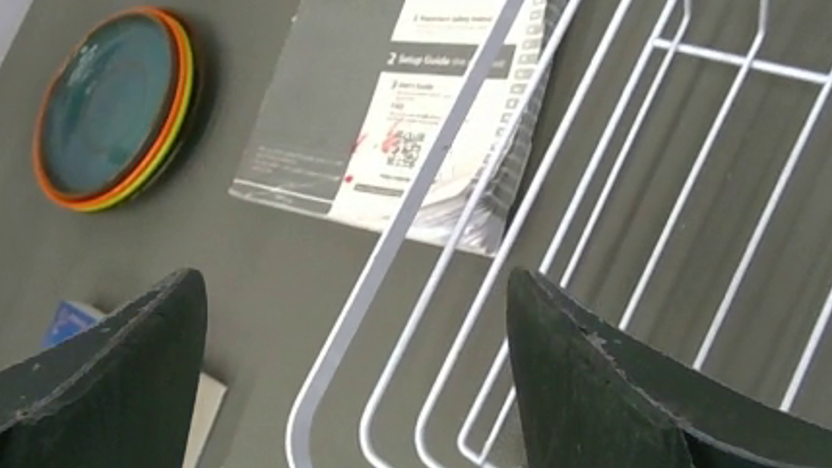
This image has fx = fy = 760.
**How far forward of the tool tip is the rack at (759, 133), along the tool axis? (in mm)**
135

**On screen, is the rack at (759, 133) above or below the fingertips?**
above

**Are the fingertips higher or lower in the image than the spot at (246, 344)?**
higher

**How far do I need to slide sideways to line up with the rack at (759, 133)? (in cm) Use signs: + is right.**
+16.3

